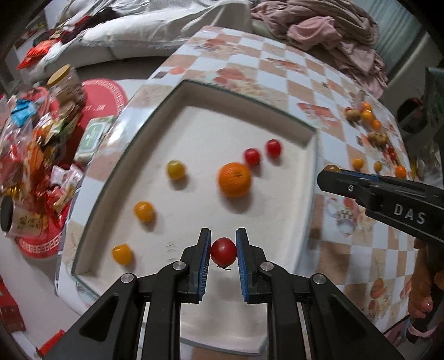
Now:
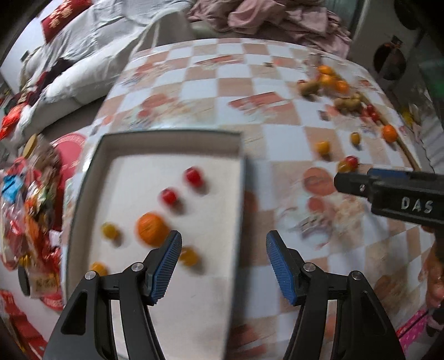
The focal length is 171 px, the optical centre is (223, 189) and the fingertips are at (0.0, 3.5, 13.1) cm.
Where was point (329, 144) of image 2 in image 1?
[363, 163]
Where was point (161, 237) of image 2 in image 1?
[245, 188]
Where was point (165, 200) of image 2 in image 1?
[247, 158]
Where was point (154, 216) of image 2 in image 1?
[243, 167]
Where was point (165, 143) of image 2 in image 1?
[245, 112]
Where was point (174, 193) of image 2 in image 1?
[259, 155]
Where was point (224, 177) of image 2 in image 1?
[294, 158]
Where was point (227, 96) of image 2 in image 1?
[295, 97]
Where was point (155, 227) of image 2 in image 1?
[245, 176]
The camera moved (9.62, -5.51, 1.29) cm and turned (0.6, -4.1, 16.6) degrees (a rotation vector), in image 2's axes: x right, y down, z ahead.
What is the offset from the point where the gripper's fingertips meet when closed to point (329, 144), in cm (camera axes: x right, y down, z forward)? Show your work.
Same point in image 1: (363, 163)
Lens distortion: too large to triangulate
Depth by eye ≈ 20.1 cm
Right of the camera ≈ 14.7 cm
Down from the camera ≈ -6.2 cm
Offset = (right, down, depth) - fingertips = (14.7, -6.2, 20.1) - (0.0, 3.5, 13.1) = (14.7, -9.7, 7.0) cm
Is that point where the fingertips would close? no
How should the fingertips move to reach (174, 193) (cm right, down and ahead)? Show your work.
Same point in image 1: (259, 155)
Lens distortion: small
Corrected for the turn = (259, 155) rotated by (-0.6, 4.1, -16.6) degrees = (261, 146)
Disparity in x = 261 - 174 = 87 px
Pixels from centre = 261 - 223 = 38 px
Depth = (focal length · move right - pixels from centre · move ahead) / disparity = (171 · 9.62 - 38 · 1.29) / 87 = (1645.02 - 49.02) / 87 = 1596 / 87 = 18.3 cm
Right of the camera ≈ -5.5 cm
Down from the camera ≈ 0.5 cm
Offset = (right, down, depth) - fingertips = (-5.5, 0.5, 18.3) - (0.0, 3.5, 13.1) = (-5.5, -3.0, 5.2) cm
Is that point where the fingertips would close? no
